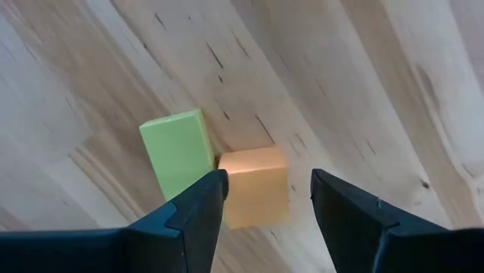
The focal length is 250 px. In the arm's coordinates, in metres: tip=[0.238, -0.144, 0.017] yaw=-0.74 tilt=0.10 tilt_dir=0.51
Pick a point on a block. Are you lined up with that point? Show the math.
Block: at (255, 207)
Going straight down, the gripper lands at: (268, 170)
Offset right in the picture ≈ -0.006 m
Offset up in the picture ≈ -0.020 m
Picture right, in the arm's axes = (cos(yaw), sin(yaw)) = (cos(-0.74), sin(-0.74)) = (0.738, -0.674)
Picture up, in the arm's axes = (-sin(yaw), cos(yaw)) = (0.674, 0.738)
Move = offset right × picture right + offset up × picture up = -0.006 × (0.738, -0.674) + (-0.020) × (0.674, 0.738) = (-0.018, -0.011) m
Goal = tip + move = (0.238, -0.144) + (-0.018, -0.011) = (0.220, -0.155) m
Distance to move = √((-0.018)² + (-0.011)²) = 0.021 m
Lined up (within 0.02 m)? 0.021 ≥ 0.02, so no
